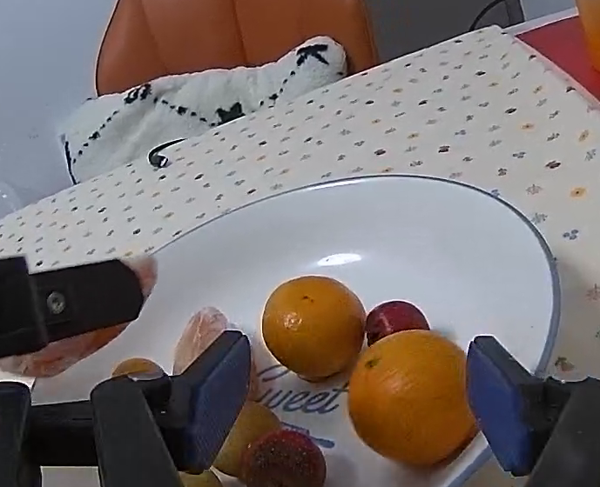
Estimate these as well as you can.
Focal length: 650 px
Question: i need the depth for the spiky red fruit at (286, 465)
Roughly is fine. Say it as you would aloud.
Answer: One hundred eighty-eight millimetres

Question: Which is nearer in depth, the white plate at (423, 217) or the larger at (410, 396)?
Answer: The larger

Question: what depth is the spot at pixel (302, 322) at
Roughly is fine. Say it as you would aloud.
Answer: Two hundred thirty-one millimetres

Question: Work out how far the spot at pixel (502, 403) is from the white plate at (423, 217). Roughly is fine. Say it as you would aloud.
Answer: One hundred seventy-two millimetres

Question: Looking at this photo, is the spot at pixel (387, 235) farther from the camera than the spot at pixel (178, 93)? (Y/N)
Answer: N

Question: What's the camera depth reading for the spot at pixel (475, 325)? Roughly is fine. Say it as you would aloud.
Answer: Two hundred twenty-five millimetres

